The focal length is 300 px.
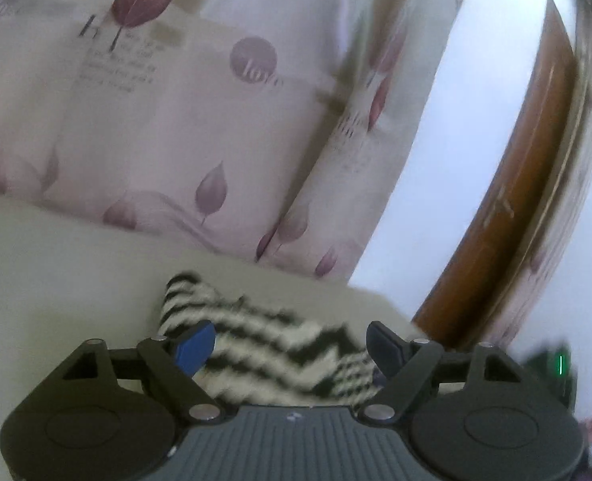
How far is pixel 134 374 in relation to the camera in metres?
0.077

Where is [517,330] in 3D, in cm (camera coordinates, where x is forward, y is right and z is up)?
(122.9, 121.4, -47.1)

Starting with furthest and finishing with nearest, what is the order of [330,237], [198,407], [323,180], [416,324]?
[416,324] > [330,237] > [323,180] > [198,407]

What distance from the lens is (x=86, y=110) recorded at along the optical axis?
12.36 inches

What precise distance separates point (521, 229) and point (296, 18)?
1277 mm

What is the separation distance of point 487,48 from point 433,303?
888 mm

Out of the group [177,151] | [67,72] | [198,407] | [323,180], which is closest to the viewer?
[198,407]

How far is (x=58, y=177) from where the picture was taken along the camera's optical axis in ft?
1.137

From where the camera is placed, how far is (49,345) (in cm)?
17.5

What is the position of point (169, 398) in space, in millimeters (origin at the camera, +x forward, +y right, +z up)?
(63, -32, -40)

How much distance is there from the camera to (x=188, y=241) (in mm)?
512

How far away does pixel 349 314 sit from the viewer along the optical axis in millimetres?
564

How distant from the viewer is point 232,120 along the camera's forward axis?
447mm

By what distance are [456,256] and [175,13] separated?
40.26 inches

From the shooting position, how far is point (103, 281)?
0.295 m

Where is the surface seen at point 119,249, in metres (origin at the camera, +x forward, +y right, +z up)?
(0.376, -0.255, -0.010)

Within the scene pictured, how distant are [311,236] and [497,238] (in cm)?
88.7

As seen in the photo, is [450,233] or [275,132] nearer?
[275,132]

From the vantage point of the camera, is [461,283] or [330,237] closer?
[330,237]

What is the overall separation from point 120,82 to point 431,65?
0.609m

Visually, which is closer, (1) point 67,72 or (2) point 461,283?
(1) point 67,72

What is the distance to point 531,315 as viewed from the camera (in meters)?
1.213

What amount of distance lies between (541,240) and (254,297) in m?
1.266
